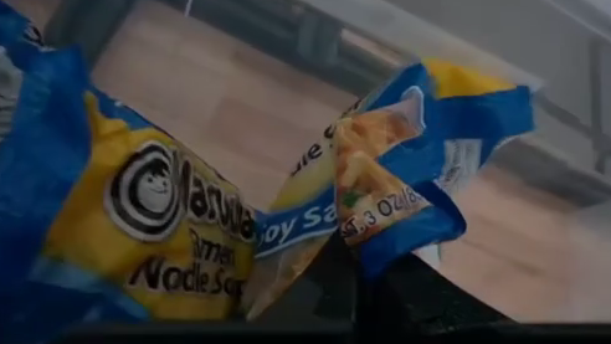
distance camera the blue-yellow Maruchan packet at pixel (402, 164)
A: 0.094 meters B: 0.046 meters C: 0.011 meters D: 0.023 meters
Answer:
A
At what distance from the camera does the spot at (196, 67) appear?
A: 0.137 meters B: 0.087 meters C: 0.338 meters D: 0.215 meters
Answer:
D
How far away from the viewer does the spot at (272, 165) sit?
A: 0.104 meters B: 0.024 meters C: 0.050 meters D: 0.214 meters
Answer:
D
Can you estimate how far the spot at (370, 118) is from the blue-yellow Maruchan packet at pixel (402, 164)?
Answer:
0.015 meters
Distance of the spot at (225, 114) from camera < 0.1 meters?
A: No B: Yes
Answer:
A
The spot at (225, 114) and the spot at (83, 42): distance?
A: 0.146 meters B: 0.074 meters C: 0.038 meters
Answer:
B
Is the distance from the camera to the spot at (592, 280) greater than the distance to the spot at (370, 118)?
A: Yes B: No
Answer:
A
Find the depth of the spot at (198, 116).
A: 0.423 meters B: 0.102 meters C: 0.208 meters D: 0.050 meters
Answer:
C
